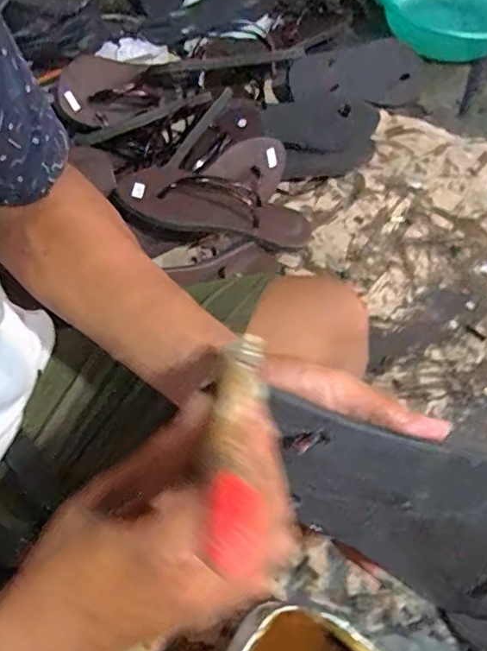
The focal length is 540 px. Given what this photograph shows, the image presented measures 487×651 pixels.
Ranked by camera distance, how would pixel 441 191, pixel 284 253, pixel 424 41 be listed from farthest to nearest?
1. pixel 424 41
2. pixel 441 191
3. pixel 284 253

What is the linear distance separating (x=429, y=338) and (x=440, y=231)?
18.3 cm

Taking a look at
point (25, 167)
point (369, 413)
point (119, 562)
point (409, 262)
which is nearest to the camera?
point (119, 562)

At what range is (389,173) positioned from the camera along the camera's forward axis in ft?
2.829

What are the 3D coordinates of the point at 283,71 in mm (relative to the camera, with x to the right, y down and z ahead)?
(63, -411, 895)

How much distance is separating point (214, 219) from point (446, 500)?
1.486ft

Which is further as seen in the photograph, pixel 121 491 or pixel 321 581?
pixel 321 581

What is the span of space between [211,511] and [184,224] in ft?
1.595

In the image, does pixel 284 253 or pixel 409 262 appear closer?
pixel 284 253

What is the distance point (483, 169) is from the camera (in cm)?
87.5

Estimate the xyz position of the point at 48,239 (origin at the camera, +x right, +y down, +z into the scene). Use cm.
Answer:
(-13.6, -6.0, 37.3)

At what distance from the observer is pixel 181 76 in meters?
0.834

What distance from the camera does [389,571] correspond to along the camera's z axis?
1.025 feet

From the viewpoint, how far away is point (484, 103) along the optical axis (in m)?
1.010

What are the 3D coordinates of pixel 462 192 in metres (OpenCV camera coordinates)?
(0.335, -0.202, 0.857)

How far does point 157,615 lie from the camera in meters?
0.217

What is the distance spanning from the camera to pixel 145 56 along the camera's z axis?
95.1cm

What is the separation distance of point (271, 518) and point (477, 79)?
3.331 ft

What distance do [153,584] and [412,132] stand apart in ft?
2.830

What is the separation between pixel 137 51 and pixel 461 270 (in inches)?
25.96

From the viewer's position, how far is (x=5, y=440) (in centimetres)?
38.8

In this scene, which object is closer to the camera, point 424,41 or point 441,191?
point 441,191

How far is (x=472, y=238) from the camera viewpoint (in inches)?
31.75
